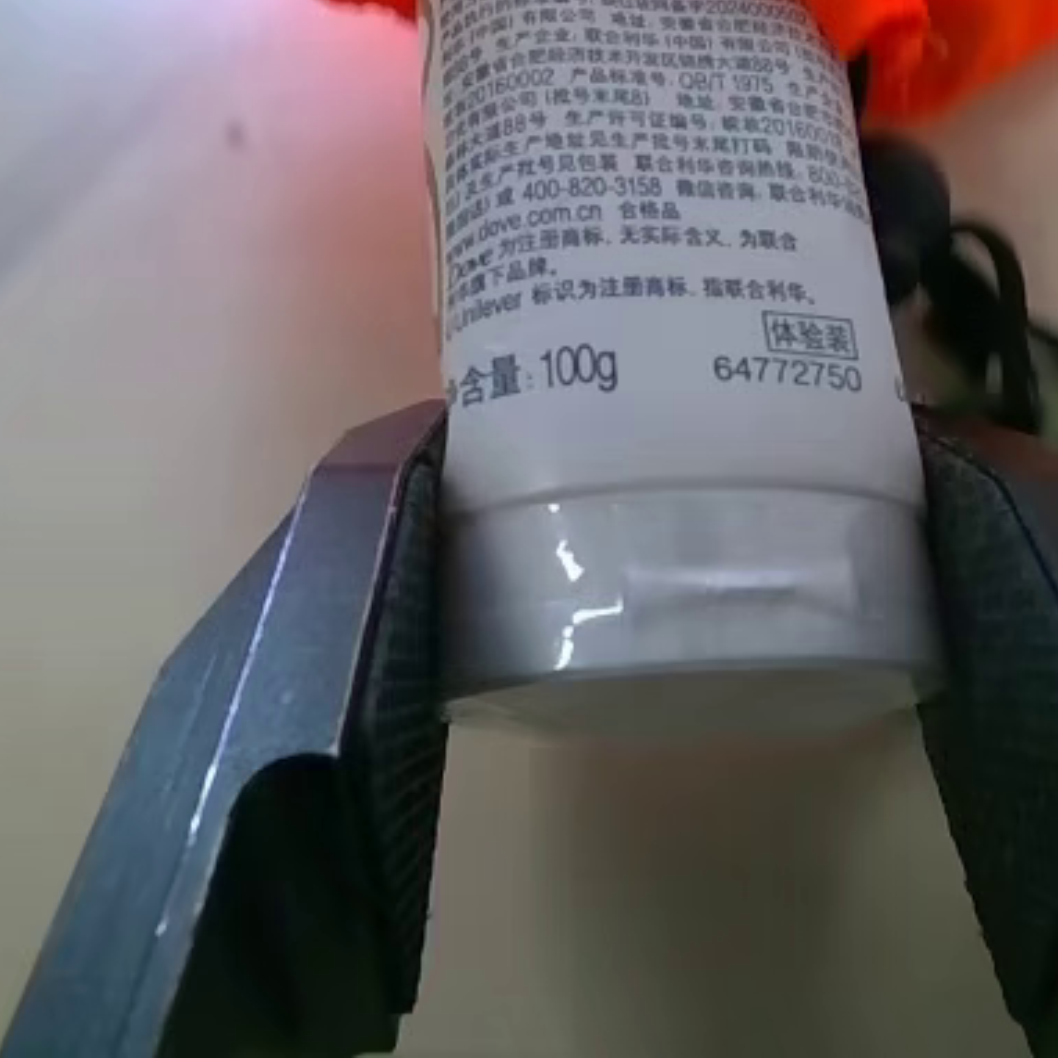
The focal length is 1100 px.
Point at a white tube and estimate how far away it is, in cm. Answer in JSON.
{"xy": [688, 488], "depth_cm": 7.6}
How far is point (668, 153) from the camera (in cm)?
9.0
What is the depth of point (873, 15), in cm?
10.6
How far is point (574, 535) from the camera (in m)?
0.075
